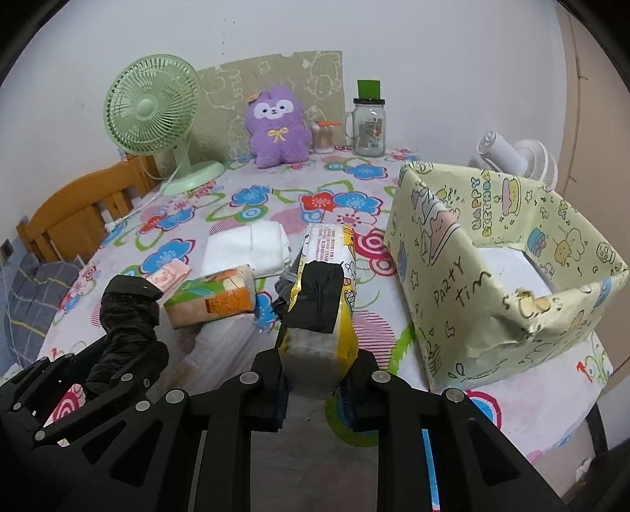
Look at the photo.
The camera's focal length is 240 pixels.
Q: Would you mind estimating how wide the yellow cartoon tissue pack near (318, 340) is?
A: ~0.024 m.
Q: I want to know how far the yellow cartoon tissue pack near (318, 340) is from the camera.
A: ~0.076 m.
